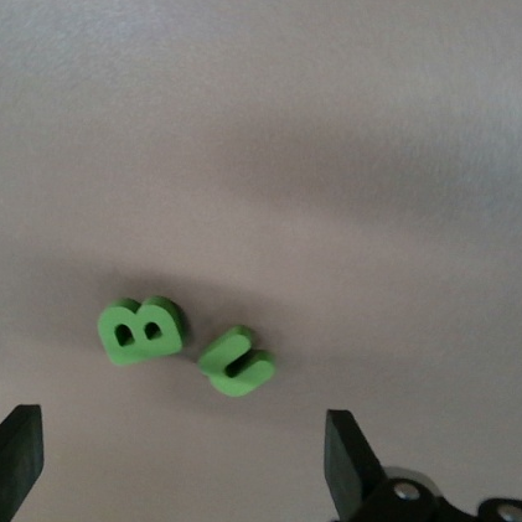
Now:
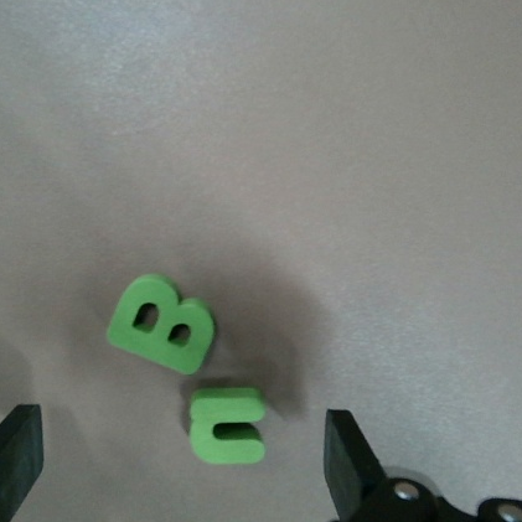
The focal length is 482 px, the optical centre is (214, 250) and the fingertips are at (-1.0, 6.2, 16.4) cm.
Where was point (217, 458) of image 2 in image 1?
[241, 388]
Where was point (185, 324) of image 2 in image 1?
[150, 322]
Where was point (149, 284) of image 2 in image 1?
[109, 314]
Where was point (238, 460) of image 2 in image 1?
[258, 382]
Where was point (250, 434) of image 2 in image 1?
[255, 359]
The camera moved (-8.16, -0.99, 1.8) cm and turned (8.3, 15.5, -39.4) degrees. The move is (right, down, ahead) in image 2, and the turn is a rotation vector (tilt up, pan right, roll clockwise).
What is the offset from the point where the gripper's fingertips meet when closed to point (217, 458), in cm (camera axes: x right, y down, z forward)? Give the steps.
Match in image 1: (241, 388)
Lens distortion: small
With the camera's turn undone = (241, 388) rotated by (-8.3, -15.5, 39.4) degrees = (-13, 409)
Parallax in x = -13 - 217 = -230 px
Pixels from centre = -13 - 214 = -227 px
Depth = (focal length * move right - pixels from centre * move ahead) / parallax = (482 * (-8.16) - (-227) * 1.8) / (-230) = (-3933.12 - (-408.6)) / (-230) = -3524.52 / (-230) = 15.3 cm
Right of the camera = (x - centre x) * depth / focal length = (217 - 214) * 15.3 / 482 = 0.1 cm
Down from the camera = (y - centre y) * depth / focal length = (458 - 250) * 15.3 / 482 = 6.6 cm
From the fingertips = (right, down, depth) - fingertips = (0.1, 6.6, 15.3) - (-1.0, 6.2, 16.4) = (1.1, 0.4, -1.1) cm
If I closed now, would that point be between the fingertips? yes
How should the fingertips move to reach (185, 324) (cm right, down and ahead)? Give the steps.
Match in image 1: (150, 322)
Lens distortion: small
With the camera's turn undone = (150, 322) rotated by (-8.3, -15.5, 39.4) degrees = (-45, 289)
Parallax in x = -45 - 185 = -230 px
Pixels from centre = -45 - 214 = -259 px
Depth = (focal length * move right - pixels from centre * move ahead) / parallax = (482 * (-8.16) - (-259) * 1.8) / (-230) = (-3933.12 - (-466.2)) / (-230) = -3466.92 / (-230) = 15.1 cm
Right of the camera = (x - centre x) * depth / focal length = (185 - 214) * 15.1 / 482 = -0.9 cm
Down from the camera = (y - centre y) * depth / focal length = (324 - 250) * 15.1 / 482 = 2.3 cm
From the fingertips = (right, down, depth) - fingertips = (-0.9, 2.3, 15.1) - (-1.0, 6.2, 16.4) = (0.1, -3.9, -1.3) cm
If I closed now, would that point be between the fingertips? no
